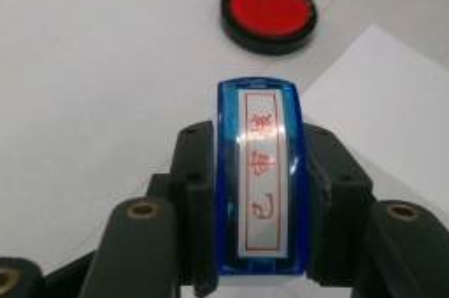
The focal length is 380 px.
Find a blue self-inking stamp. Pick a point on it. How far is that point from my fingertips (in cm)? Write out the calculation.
Where the fingertips would meet: pixel (243, 174), depth ≈ 10.8 cm
Blue self-inking stamp: pixel (260, 149), depth ≈ 10.1 cm
Forward = object depth - fingertip depth = 10.1 - 10.8 = -0.7 cm
Right of the fingertips ≈ 0.4 cm
Down from the fingertips ≈ -0.6 cm
Total distance = √(forward² + right² + down²) = √((-0.7)² + 0.4² + (-0.6)²) = 1.0 cm
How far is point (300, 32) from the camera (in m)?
0.256
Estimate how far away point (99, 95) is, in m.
0.235
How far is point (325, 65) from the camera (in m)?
0.261
